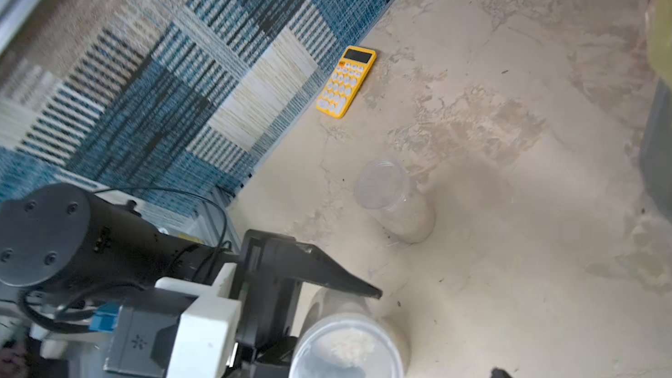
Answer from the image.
1. Check this for me: is the small jar seen at (388, 195) wider than 0.045 meters?
yep
2. Would getting the translucent lid seen at (345, 370) to the yellow calculator seen at (358, 58) involve moving it closer to the camera or farther from the camera?
farther
3. With respect to the small jar seen at (388, 195), where is the yellow calculator seen at (358, 58) in depth from the camera: closer or farther?
farther
4. Taking the yellow calculator seen at (358, 58) as the starting point, is the translucent lid seen at (345, 370) up or down in the frame?
down
5. In image coordinates, must the small jar seen at (388, 195) move up or down to reach the translucent lid seen at (345, 370)?
down
